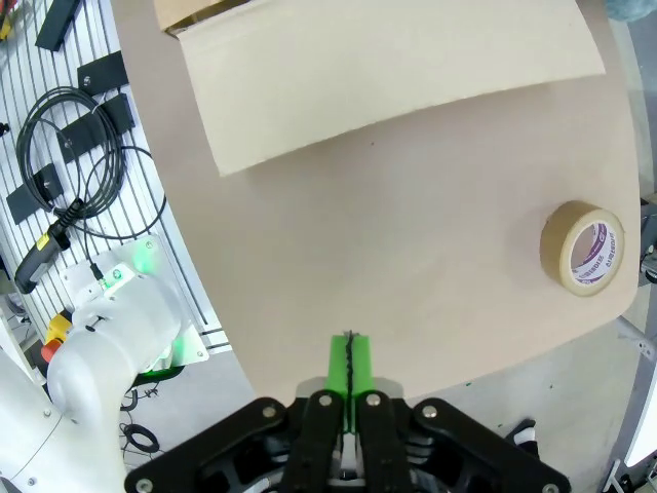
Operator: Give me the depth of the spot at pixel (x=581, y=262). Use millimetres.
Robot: 408 millimetres
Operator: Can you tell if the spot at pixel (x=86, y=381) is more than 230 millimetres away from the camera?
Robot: Yes
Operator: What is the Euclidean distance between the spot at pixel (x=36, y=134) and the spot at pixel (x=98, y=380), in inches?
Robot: 18.1 inches
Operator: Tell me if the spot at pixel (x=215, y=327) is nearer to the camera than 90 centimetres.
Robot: Yes
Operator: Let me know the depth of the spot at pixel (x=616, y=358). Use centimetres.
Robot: 154.5 centimetres
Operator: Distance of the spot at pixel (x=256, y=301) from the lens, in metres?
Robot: 0.421 metres
